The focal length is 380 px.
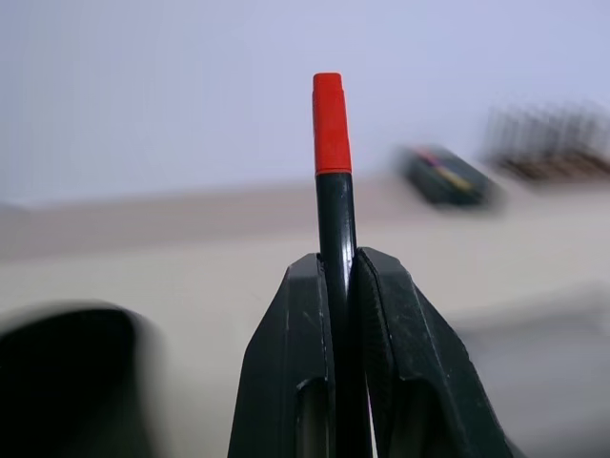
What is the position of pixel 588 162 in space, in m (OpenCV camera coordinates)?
(0.536, -0.135, 0.698)

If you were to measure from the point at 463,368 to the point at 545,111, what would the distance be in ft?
2.567

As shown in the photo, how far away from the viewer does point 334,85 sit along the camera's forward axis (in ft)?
0.377

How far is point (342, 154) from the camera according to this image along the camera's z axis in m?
0.105

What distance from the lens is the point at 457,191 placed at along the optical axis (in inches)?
20.98

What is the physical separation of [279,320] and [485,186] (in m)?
0.545

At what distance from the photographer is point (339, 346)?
83 mm

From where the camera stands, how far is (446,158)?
659 millimetres

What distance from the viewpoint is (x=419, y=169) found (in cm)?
65.0

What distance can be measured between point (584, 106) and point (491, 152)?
0.192 metres

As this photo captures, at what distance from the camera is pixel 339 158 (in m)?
0.104

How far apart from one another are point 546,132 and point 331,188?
0.763m

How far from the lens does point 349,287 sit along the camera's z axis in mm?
89

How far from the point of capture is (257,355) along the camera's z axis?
0.064 metres

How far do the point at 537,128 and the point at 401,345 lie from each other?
782 millimetres

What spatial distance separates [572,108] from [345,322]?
2.655 feet

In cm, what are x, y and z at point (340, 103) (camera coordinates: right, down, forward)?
(1.0, -4.0, 11.3)

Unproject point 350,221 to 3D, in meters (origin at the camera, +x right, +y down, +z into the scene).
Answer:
(0.011, -0.003, 0.098)
